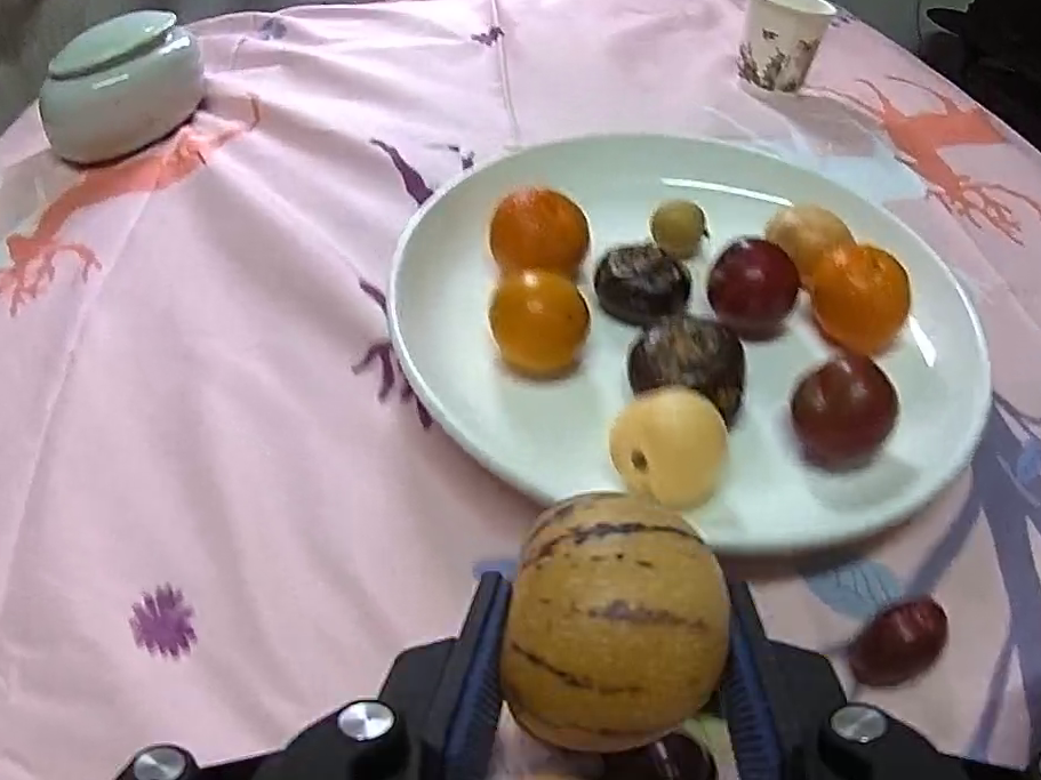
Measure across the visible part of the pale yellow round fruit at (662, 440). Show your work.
True size ≈ 3.8 cm
Edges: (616, 420), (724, 468)
Size in pixels = √((724 - 616)² + (468 - 420)²) = 118 px
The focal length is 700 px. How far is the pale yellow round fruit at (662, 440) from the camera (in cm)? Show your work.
Distance = focal length × true size / size in pixels = 700 × 3.8 / 118 = 22.5 cm
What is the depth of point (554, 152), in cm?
34.6
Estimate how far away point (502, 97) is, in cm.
46.0
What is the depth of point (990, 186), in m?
0.428
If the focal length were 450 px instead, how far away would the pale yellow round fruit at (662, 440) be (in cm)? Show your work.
Distance = focal length × true size / size in pixels = 450 × 3.8 / 118 = 14.5 cm
